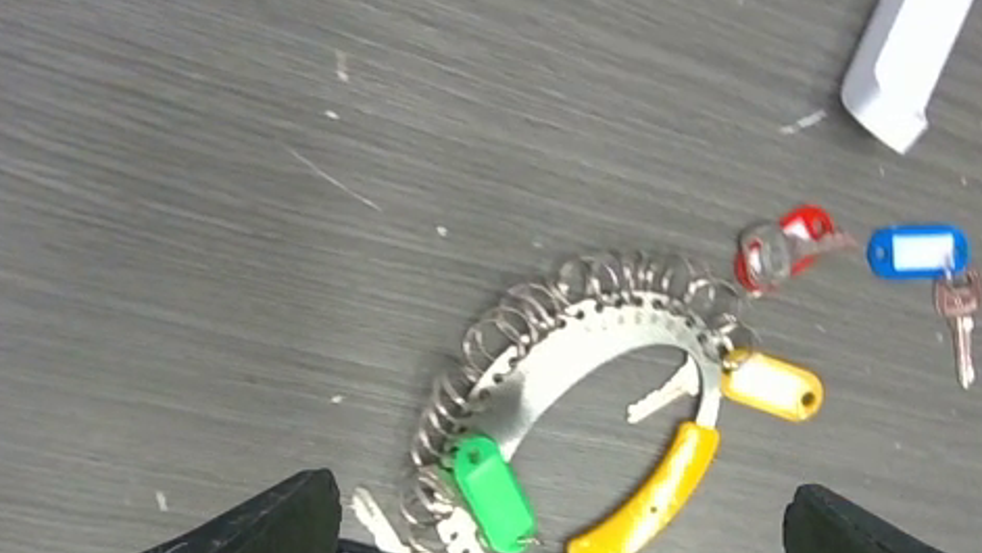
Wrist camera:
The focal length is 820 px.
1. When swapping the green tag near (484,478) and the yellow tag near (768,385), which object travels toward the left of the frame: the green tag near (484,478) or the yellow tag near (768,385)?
The yellow tag.
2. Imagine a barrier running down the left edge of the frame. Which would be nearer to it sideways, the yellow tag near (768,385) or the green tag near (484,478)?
The green tag.
